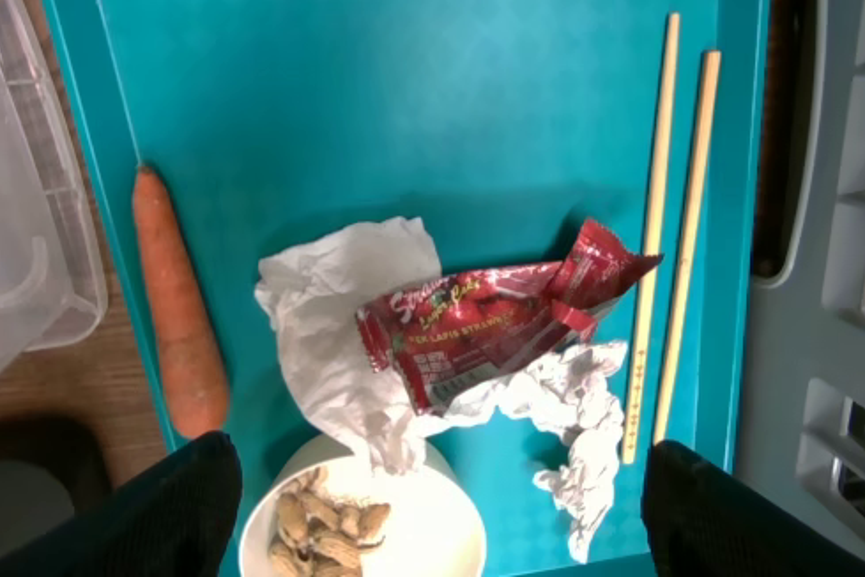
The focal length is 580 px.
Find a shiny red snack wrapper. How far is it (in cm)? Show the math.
Position in the image: (460, 330)
Edge pixels: (378, 371), (625, 248)
Size in pixels = sqrt((625 - 378)**2 + (371 - 248)**2) = 276 px
Physical size ~ 12.7 cm
Distance = focal length * physical size / size in pixels = 580 * 12.7 / 276 = 26.7 cm
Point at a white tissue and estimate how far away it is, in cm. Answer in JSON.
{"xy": [377, 257], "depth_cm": 26.7}
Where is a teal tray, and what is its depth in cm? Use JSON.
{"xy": [345, 82], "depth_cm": 25.4}
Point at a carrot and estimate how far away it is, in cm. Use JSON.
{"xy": [197, 392], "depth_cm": 26.2}
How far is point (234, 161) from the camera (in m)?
0.259
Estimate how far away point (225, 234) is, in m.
0.268
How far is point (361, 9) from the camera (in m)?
0.246
